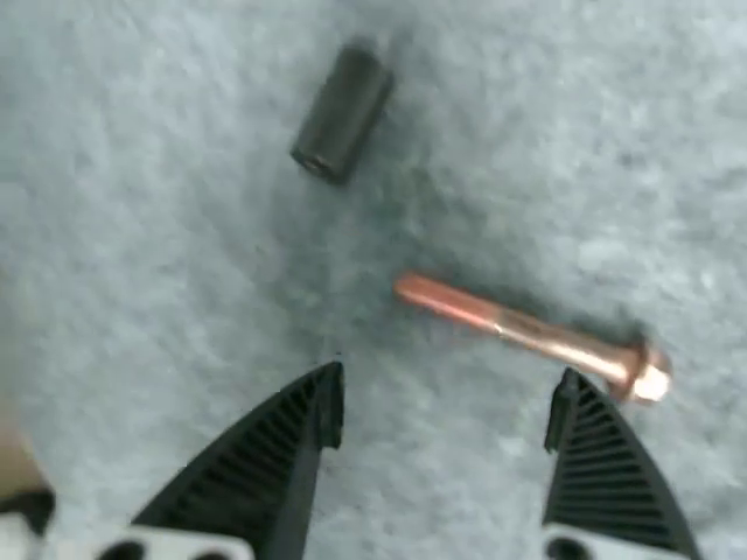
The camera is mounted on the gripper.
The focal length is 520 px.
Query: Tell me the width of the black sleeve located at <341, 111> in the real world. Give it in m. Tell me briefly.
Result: I'd put it at 0.018 m.
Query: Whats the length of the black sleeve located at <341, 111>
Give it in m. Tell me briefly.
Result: 0.037 m, roughly.
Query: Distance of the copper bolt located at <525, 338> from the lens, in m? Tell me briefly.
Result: Approximately 0.144 m.
